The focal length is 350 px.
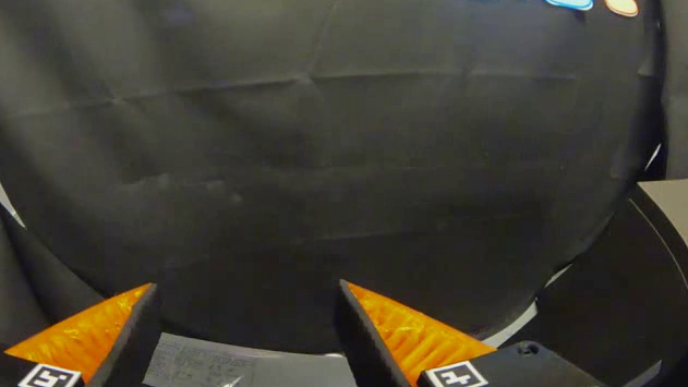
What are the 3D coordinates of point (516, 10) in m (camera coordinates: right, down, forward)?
(0.377, -0.382, 0.545)

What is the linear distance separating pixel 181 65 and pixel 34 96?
0.24 m

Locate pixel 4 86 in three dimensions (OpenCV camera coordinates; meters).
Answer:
(-0.493, -0.167, 0.311)

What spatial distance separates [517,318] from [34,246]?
143.0cm

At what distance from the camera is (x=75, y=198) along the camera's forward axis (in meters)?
0.46

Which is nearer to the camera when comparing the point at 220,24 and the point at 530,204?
the point at 220,24

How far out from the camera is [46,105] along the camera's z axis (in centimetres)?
36.6

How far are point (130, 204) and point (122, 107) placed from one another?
0.635 feet

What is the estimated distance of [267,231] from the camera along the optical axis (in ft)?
2.11

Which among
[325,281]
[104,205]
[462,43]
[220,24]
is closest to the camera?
[220,24]

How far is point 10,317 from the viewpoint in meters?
0.35

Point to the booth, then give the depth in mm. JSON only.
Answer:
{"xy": [300, 153], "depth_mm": 593}

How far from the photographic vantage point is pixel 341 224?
68.7 cm

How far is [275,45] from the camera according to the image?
48.4 centimetres

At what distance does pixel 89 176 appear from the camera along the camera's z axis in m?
0.46

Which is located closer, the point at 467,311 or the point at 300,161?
the point at 300,161

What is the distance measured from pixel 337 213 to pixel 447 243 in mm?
299

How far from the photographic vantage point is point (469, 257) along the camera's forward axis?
32.92 inches
